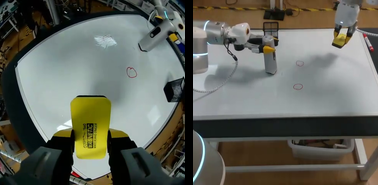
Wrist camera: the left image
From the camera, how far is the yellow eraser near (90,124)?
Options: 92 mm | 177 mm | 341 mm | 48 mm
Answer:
92 mm
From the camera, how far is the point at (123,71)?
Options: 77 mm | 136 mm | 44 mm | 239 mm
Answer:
239 mm
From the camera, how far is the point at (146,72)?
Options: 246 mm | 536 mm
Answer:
246 mm
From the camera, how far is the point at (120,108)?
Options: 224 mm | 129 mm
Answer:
224 mm
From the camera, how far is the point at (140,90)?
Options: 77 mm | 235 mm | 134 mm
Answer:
235 mm
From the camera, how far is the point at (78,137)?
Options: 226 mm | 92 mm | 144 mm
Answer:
92 mm
